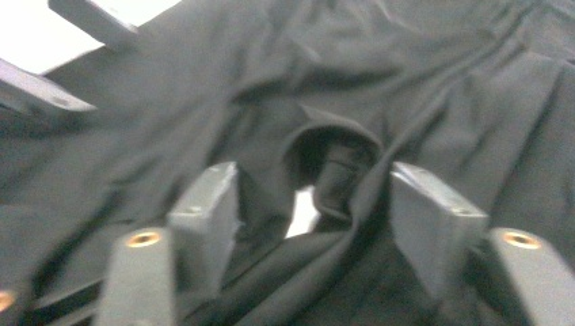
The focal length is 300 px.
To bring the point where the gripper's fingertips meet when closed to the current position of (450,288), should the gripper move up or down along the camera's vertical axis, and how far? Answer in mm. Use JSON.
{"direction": "down", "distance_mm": 25}

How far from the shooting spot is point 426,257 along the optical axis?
0.08m

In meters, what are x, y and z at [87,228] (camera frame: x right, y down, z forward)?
(-0.082, 0.027, 0.120)

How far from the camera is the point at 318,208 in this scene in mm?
112

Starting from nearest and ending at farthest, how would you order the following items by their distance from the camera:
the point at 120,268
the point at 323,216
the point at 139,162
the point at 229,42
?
the point at 120,268 → the point at 323,216 → the point at 139,162 → the point at 229,42

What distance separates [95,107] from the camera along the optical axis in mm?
163

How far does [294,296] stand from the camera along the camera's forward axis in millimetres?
89

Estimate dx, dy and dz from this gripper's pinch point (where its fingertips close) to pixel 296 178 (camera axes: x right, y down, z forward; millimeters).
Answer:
(-5, 0, 12)

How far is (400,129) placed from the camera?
126mm

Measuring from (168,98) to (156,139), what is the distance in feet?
0.09

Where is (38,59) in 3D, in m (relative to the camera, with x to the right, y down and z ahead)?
(-0.155, -0.065, 0.182)

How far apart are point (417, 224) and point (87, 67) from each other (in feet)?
0.65

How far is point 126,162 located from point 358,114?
111mm

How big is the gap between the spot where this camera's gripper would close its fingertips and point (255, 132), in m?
0.04

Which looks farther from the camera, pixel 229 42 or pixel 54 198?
pixel 229 42

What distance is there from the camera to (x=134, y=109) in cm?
16.0

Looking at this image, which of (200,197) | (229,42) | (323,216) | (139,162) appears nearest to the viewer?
(200,197)

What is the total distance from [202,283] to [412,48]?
152 mm

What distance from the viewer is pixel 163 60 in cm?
17.3

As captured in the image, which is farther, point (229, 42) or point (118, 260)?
point (229, 42)

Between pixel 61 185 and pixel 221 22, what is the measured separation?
123 millimetres

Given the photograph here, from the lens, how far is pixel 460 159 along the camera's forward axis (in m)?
0.12

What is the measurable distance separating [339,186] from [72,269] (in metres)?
0.10

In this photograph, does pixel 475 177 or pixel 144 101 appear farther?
pixel 144 101

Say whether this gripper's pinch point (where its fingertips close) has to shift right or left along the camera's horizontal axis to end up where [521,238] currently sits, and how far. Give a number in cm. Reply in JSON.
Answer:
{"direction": "right", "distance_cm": 4.4}

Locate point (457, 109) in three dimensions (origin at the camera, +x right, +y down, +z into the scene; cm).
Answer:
(7.6, -2.4, 13.1)

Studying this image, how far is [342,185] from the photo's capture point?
0.382 ft
